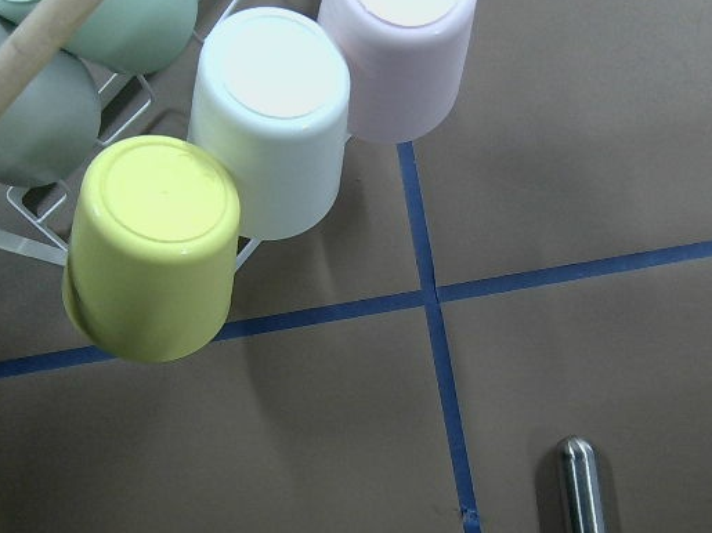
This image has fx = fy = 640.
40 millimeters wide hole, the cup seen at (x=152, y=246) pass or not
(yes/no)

no

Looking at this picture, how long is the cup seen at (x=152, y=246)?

98 millimeters

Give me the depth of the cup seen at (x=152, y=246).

232 millimeters

